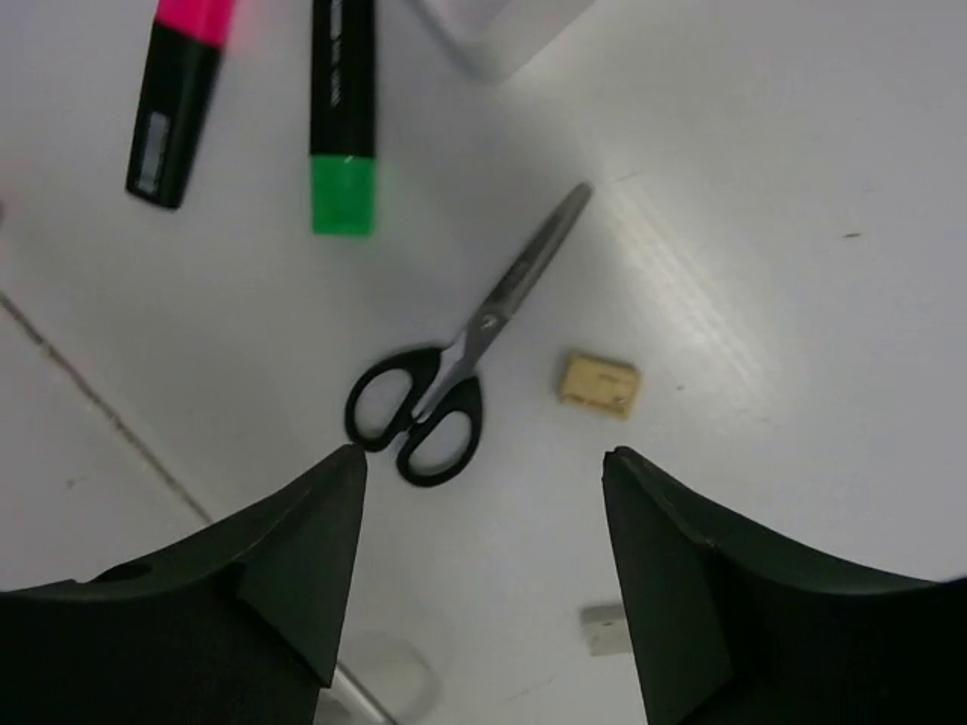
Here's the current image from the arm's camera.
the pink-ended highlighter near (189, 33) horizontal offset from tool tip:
Left by 11.7cm
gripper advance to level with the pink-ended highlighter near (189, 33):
17.4cm
